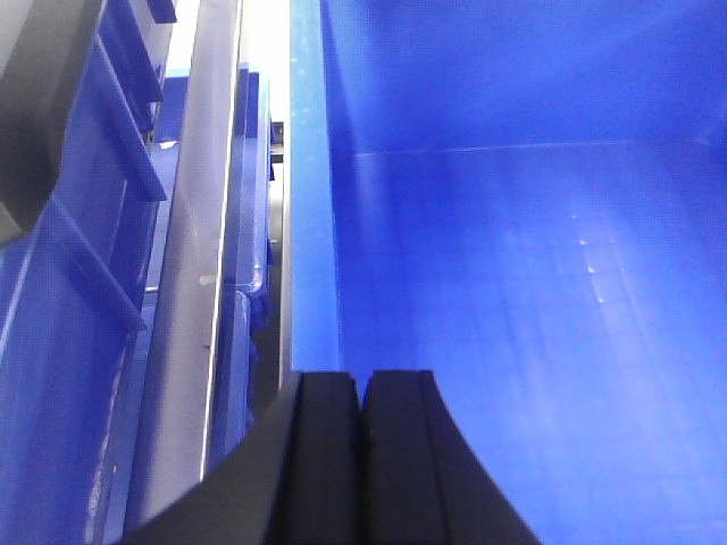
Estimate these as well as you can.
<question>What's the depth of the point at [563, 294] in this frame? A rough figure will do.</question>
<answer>14 in</answer>
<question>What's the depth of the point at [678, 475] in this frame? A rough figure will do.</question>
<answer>12 in</answer>
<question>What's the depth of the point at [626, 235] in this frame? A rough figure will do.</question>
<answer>15 in</answer>
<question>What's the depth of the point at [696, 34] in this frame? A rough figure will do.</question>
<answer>14 in</answer>
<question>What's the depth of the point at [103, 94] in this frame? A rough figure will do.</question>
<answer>11 in</answer>
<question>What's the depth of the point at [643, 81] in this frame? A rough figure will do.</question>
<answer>15 in</answer>
